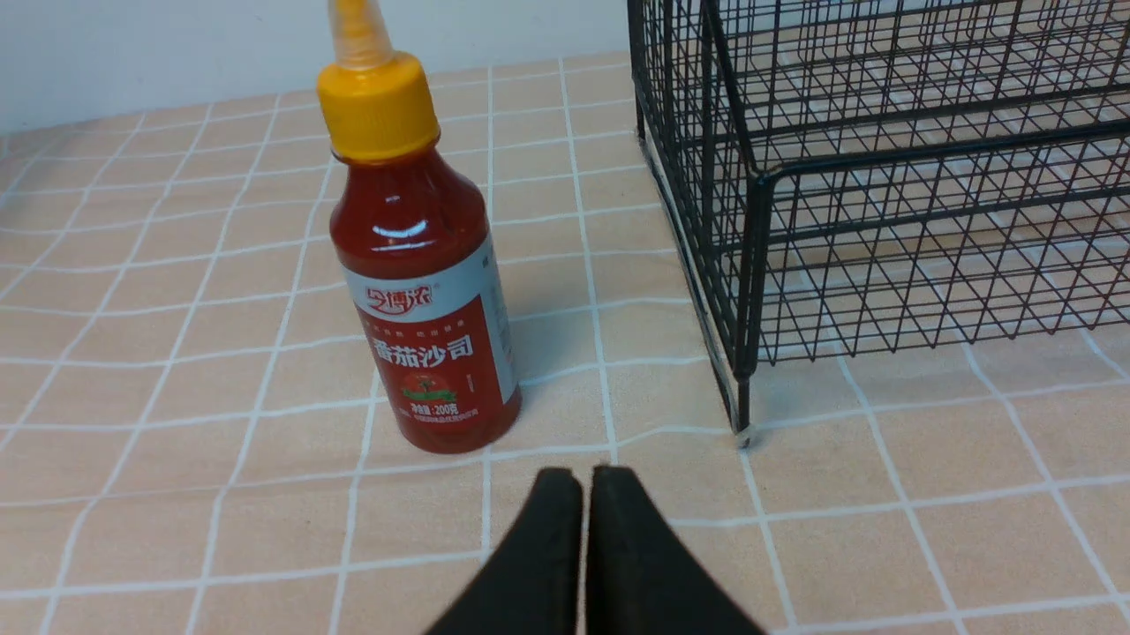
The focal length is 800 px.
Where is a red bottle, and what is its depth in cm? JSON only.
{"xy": [419, 273], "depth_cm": 24.8}
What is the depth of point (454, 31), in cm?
55.1
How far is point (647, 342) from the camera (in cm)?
34.0
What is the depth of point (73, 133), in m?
0.548
